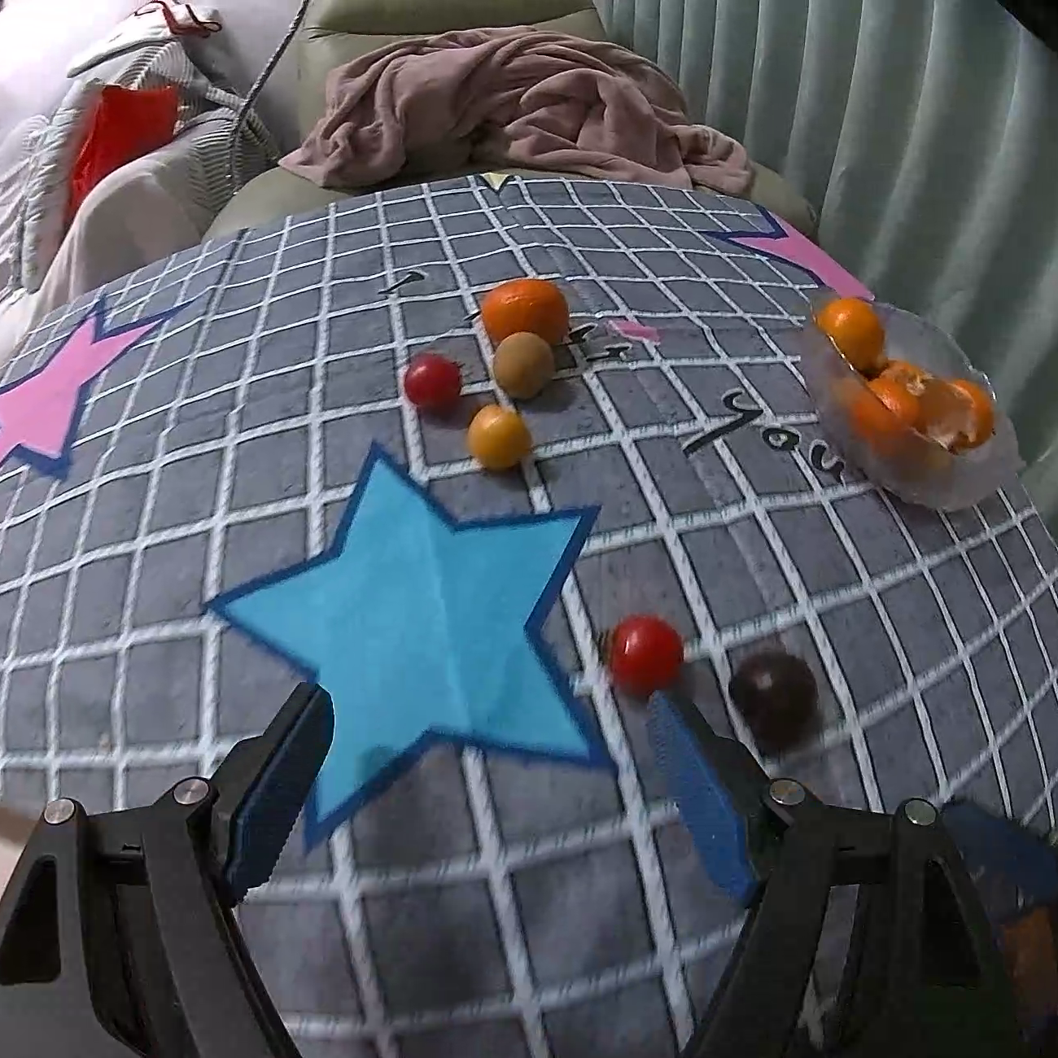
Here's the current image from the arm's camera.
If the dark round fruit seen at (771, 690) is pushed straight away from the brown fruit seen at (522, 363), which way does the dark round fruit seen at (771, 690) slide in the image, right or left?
right
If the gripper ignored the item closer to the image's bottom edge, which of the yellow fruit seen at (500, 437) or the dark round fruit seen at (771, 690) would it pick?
the yellow fruit
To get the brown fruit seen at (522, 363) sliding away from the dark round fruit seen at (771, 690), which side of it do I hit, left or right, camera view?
right
